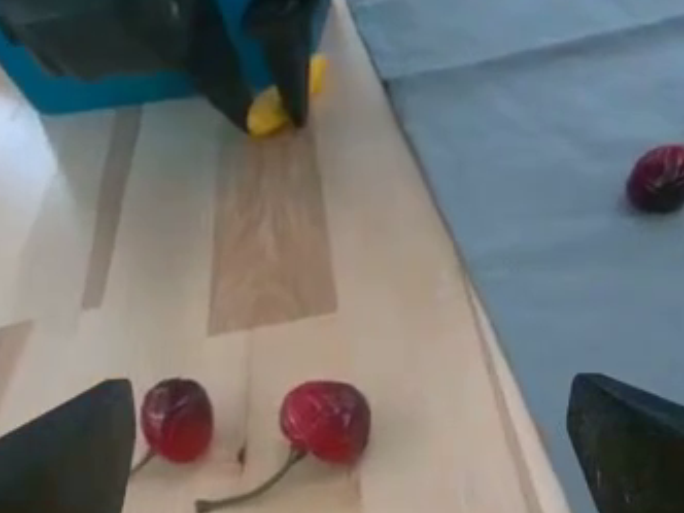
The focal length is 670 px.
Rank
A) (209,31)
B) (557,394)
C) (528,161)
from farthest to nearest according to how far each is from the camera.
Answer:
1. (209,31)
2. (528,161)
3. (557,394)

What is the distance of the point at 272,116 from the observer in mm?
310

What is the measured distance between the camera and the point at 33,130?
365mm

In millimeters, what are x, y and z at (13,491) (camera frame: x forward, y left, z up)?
(65, 34, -24)

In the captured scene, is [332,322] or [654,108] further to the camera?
[654,108]

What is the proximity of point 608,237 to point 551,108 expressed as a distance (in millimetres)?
79

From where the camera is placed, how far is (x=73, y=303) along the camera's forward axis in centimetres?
25.4

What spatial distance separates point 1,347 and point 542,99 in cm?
24.0

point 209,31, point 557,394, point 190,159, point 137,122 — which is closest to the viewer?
point 557,394

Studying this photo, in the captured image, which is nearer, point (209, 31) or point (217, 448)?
point (217, 448)

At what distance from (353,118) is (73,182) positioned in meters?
0.139

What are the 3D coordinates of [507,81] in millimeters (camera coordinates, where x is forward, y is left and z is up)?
(306, -73, 77)

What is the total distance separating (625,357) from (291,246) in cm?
12.1

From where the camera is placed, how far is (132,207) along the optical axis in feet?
0.958

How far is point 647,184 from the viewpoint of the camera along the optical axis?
22.5 centimetres

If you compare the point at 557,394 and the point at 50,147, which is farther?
the point at 50,147

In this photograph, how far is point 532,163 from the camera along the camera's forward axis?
0.262m

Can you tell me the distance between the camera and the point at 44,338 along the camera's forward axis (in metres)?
0.242

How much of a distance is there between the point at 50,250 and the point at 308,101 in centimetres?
13.1

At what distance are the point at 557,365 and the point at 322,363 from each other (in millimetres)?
70

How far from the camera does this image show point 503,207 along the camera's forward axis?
24.7cm

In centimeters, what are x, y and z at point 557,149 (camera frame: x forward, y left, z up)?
(26.5, -8.2, 4.1)

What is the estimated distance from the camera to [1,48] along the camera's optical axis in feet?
1.125
